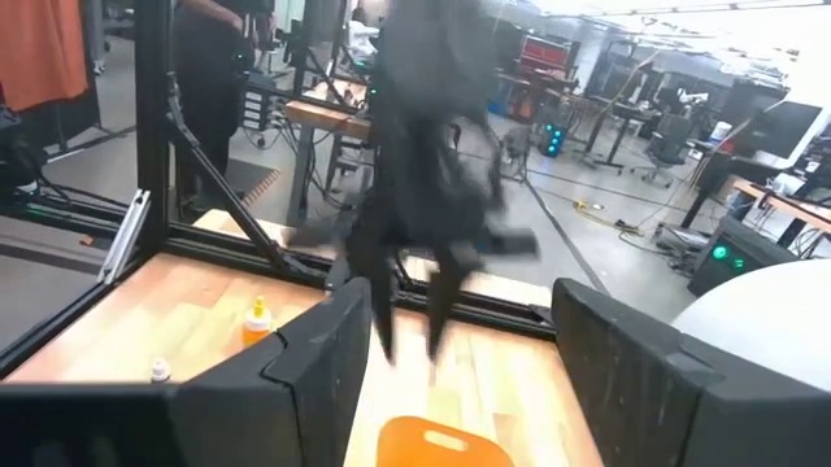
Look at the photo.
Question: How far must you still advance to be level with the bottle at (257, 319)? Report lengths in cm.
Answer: About 33.0 centimetres.

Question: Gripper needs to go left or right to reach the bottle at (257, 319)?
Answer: The bottle at (257, 319)? left.

